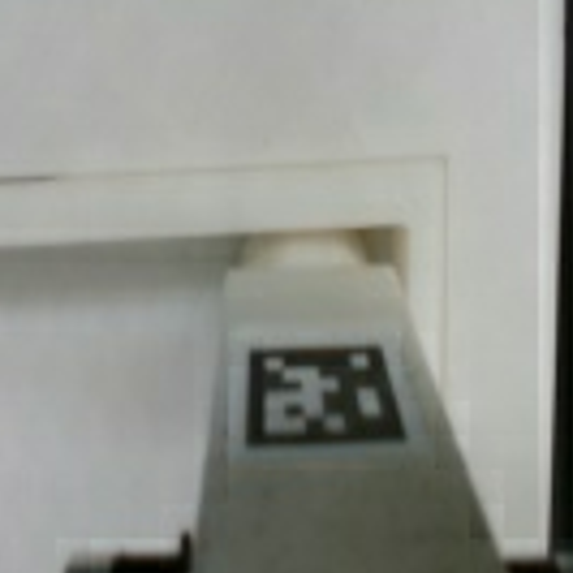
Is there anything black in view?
Yes, there is some black in view.

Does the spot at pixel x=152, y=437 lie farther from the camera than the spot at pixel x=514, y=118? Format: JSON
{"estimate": true}

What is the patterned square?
A black-and-white fiducial marker

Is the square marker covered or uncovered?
Uncovered

